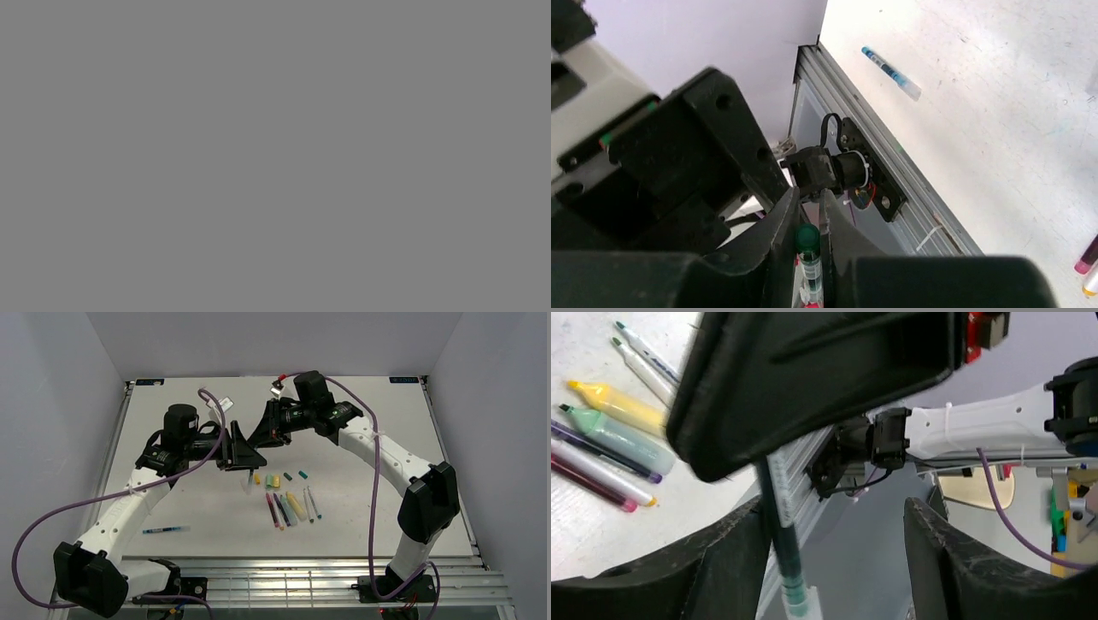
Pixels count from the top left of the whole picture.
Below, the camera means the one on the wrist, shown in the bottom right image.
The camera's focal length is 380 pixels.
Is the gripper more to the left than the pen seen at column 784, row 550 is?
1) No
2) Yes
1)
